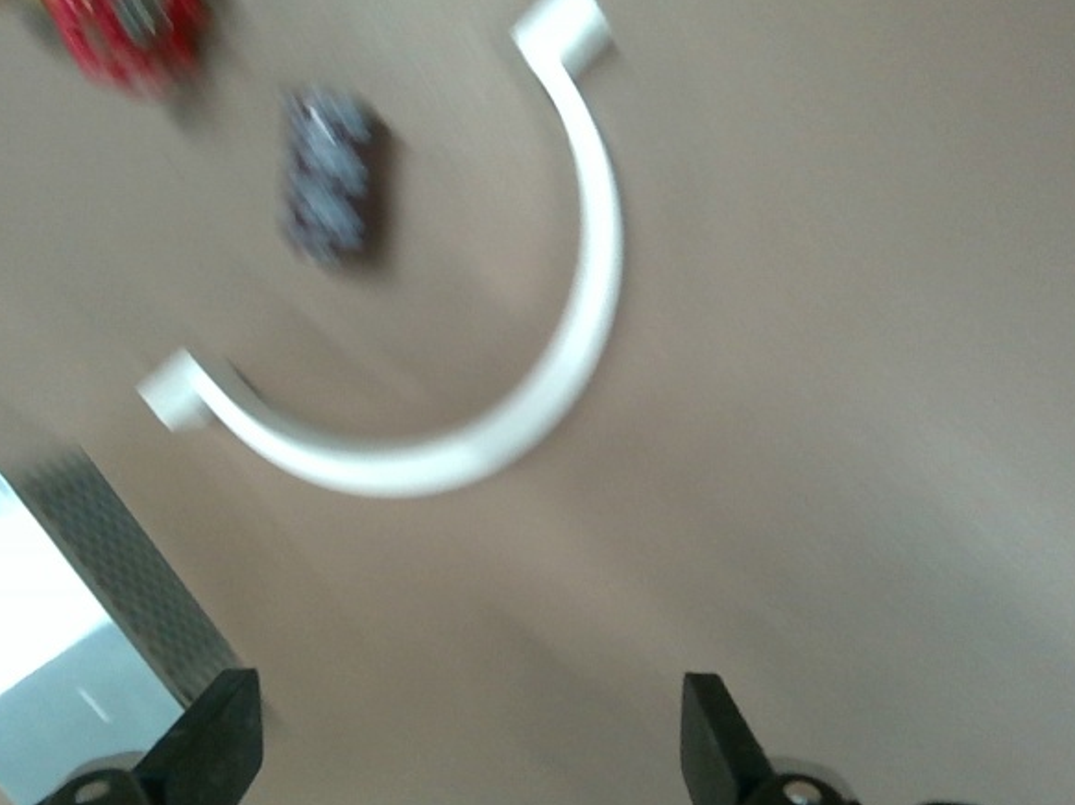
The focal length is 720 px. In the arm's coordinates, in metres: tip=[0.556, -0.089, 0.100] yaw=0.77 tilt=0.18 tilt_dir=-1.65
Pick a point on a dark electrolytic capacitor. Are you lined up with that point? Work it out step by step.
Dark electrolytic capacitor: at (335, 135)
Where the gripper would land: (527, 547)
Error right in the image ~ -0.055 m
Error up in the image ~ 0.142 m
Image right, in the arm's axes = (cos(yaw), sin(yaw)) = (cos(0.77), sin(0.77)) = (0.718, 0.696)
Image up, in the arm's axes = (-sin(yaw), cos(yaw)) = (-0.696, 0.718)
Move = error right * image right + error up * image up = -0.055 * (0.718, 0.696) + 0.142 * (-0.696, 0.718) = (-0.138, 0.064) m
Goal = tip + move = (0.556, -0.089) + (-0.138, 0.064) = (0.418, -0.025) m
Length of the move = sqrt((-0.138)**2 + 0.064**2) = 0.152 m
Lined up (within 0.02 m)? 0.152 >= 0.02, so no
